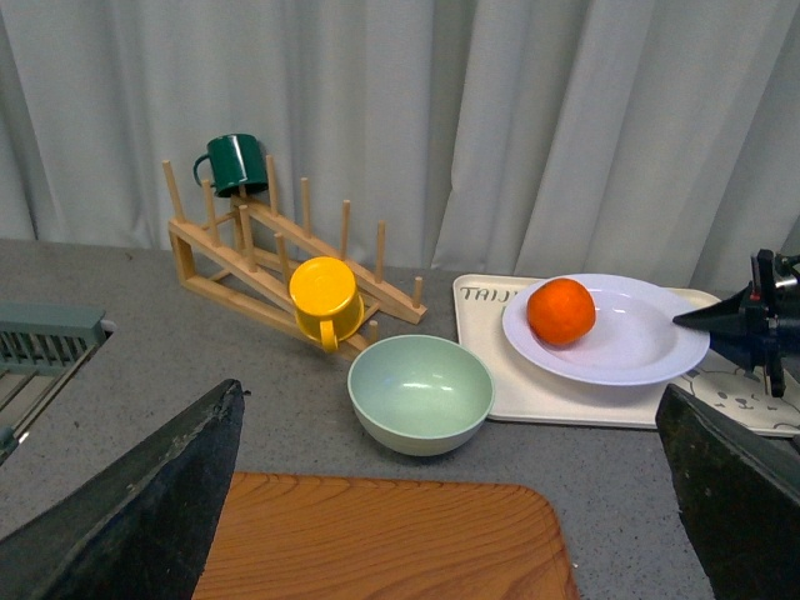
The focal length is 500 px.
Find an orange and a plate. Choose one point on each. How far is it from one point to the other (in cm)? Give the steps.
Orange: at (563, 318), depth ≈ 55.7 cm
Plate: at (634, 346), depth ≈ 61.7 cm
Gap across the image ≈ 11.5 cm
Depth gap = 61.7 − 55.7 = 6.0 cm
Distance = √(gap across the image² + depth gap²) = √(11.5² + 6.0²) = 13.0 cm
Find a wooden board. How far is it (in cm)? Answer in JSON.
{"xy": [295, 536], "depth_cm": 37.4}
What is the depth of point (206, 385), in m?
0.522
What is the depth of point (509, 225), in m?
0.722
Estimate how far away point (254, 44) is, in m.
0.612
